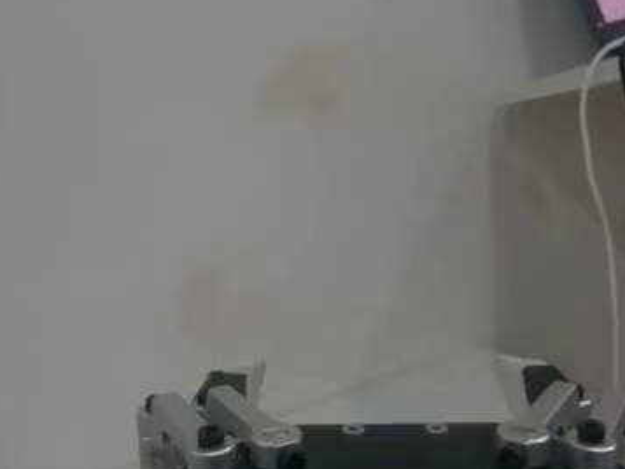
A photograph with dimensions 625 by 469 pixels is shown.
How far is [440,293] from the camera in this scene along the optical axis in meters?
0.609

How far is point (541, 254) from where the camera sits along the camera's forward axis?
2.042 feet

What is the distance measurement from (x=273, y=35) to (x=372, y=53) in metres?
0.098

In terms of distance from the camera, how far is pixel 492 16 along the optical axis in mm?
594

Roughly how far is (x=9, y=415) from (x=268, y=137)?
0.349 meters

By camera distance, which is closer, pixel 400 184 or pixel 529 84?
pixel 529 84

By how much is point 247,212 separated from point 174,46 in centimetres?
16.7

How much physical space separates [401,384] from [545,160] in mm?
285

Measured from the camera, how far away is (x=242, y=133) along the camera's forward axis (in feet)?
1.839

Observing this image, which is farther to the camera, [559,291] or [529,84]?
[559,291]

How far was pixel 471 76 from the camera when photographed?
594 millimetres

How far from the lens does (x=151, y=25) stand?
540mm

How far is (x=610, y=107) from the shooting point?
609 mm

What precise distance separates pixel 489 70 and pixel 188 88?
307 mm

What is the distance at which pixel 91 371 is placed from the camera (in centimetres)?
55.7

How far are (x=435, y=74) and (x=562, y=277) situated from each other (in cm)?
26.5

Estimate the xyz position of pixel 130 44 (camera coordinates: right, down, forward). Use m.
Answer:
(-0.164, -0.172, 0.538)

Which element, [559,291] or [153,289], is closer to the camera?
[153,289]

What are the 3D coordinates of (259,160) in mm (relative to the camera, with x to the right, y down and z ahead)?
(-49, -72, 565)

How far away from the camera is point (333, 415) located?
55.5 cm

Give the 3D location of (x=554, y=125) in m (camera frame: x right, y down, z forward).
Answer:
(0.262, -0.118, 0.608)
